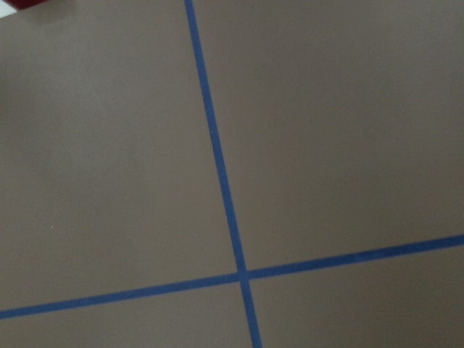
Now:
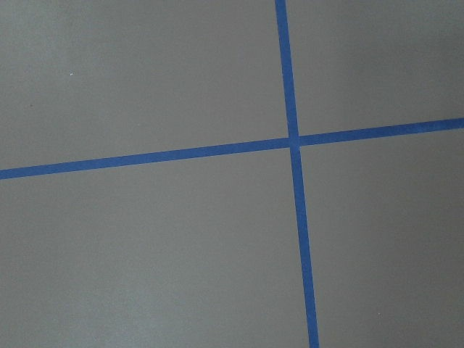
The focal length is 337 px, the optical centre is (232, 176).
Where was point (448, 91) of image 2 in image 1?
[380, 221]
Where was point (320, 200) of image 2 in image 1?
[274, 333]
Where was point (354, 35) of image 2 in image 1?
[286, 177]
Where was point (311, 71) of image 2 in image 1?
[251, 210]
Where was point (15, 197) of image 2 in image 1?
[5, 337]
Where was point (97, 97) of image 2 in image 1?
[73, 244]
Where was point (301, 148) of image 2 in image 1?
[250, 282]
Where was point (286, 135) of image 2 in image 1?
[235, 270]
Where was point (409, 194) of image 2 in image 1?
[360, 324]
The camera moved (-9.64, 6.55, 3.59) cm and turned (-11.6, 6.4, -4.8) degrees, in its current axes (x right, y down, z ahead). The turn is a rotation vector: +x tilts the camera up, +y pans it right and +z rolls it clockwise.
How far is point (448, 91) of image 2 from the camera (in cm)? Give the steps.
Same point in image 1: (380, 221)
Lens distortion: small
Corrected for the turn = (380, 221) rotated by (11.6, -6.4, 4.8) degrees = (335, 162)
Parallax in x = 335 - 448 = -113 px
Pixels from centre = 335 - 232 = 103 px
Depth = (focal length * move right - pixels from centre * move ahead) / parallax = (337 * (-9.64) - 103 * 3.59) / (-113) = (-3248.68 - 369.77) / (-113) = -3618.45 / (-113) = 32.0 cm
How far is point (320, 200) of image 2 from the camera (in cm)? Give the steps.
Same point in image 1: (274, 333)
Lens distortion: small
Corrected for the turn = (274, 333) rotated by (11.6, -6.4, 4.8) degrees = (225, 257)
Parallax in x = 225 - 320 = -95 px
Pixels from centre = 225 - 232 = -7 px
Depth = (focal length * move right - pixels from centre * move ahead) / parallax = (337 * (-9.64) - (-7) * 3.59) / (-95) = (-3248.68 - (-25.13)) / (-95) = -3223.55 / (-95) = 33.9 cm
